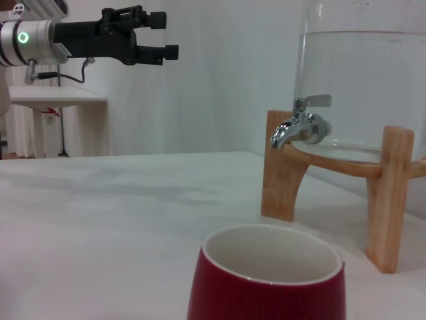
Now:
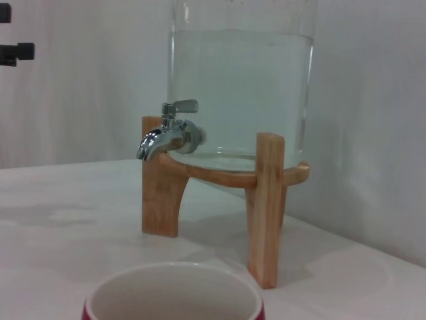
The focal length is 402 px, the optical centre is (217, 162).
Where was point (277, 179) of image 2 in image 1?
[404, 170]
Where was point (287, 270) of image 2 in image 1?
[406, 259]
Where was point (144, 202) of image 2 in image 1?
[264, 188]
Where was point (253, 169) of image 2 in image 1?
[378, 161]
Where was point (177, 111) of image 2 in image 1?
[309, 105]
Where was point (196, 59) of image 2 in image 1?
[326, 58]
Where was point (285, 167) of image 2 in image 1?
[412, 159]
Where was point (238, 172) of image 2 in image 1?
[363, 162]
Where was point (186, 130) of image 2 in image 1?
[314, 122]
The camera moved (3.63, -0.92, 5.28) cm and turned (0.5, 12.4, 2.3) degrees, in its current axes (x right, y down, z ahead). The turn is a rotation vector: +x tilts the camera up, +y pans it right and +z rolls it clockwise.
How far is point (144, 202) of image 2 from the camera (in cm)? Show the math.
Match in image 1: (264, 188)
Lens distortion: small
Corrected for the turn = (264, 188) rotated by (-0.5, -12.4, -2.3) degrees = (178, 191)
Parallax in x = 178 - 144 = 34 px
Pixels from centre = 178 - 217 = -39 px
Depth = (focal length × move right - pixels from centre × move ahead) / parallax = (402 × 3.63 - (-39) × 5.28) / 34 = (1459.26 - (-205.92)) / 34 = 1665.18 / 34 = 49.0 cm
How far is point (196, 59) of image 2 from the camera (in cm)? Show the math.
Match in image 1: (326, 58)
Lens distortion: small
Corrected for the turn = (326, 58) rotated by (-0.5, -12.4, -2.3) degrees = (232, 63)
Parallax in x = 232 - 196 = 36 px
Pixels from centre = 232 - 217 = 15 px
Depth = (focal length × move right - pixels from centre × move ahead) / parallax = (402 × 3.63 - 15 × 5.28) / 36 = (1459.26 - 79.2) / 36 = 1380.06 / 36 = 38.3 cm
